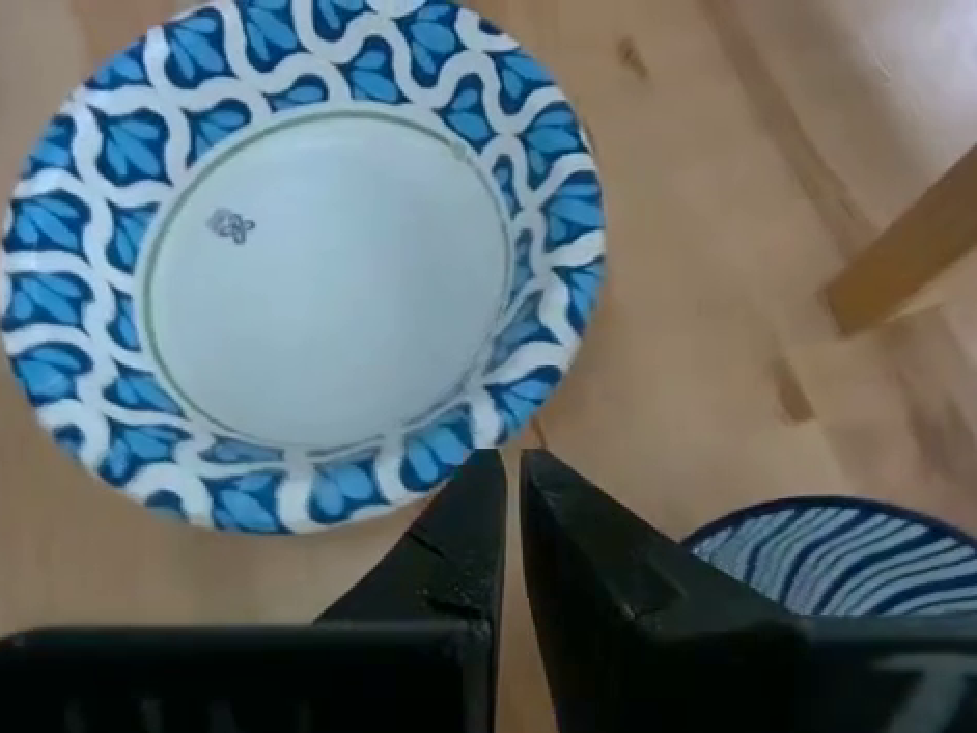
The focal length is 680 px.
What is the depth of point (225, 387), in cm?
22.5
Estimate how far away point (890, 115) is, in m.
0.249
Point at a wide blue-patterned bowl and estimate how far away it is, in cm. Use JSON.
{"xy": [303, 239], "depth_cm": 24.4}
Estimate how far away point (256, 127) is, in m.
0.253
